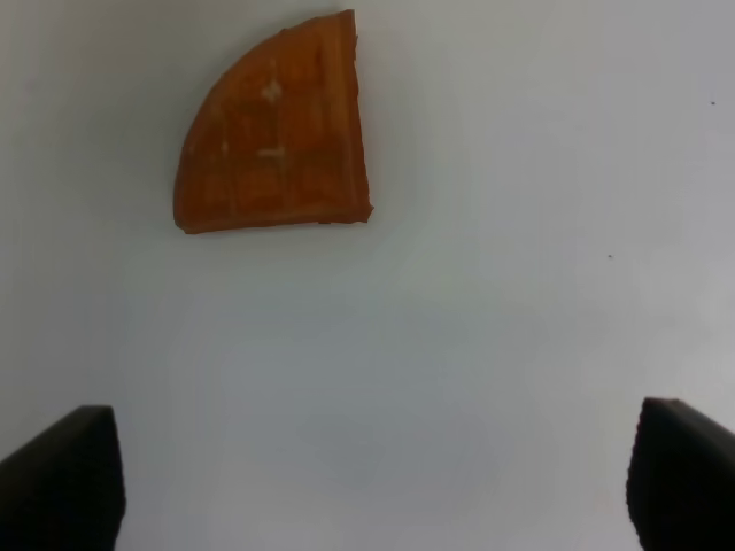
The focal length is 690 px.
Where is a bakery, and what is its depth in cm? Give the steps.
Location: (275, 132)
Opposite edges: (257, 45), (274, 225)
Size in pixels = √((274 - 257)² + (225 - 45)²) = 181 px
Real size ≈ 7.3 cm
Depth = focal length · real size / size in pixels = 690 · 7.3 / 181 = 27.8 cm
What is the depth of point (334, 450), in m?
0.331
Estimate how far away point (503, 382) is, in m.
0.314
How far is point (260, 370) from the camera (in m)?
0.332
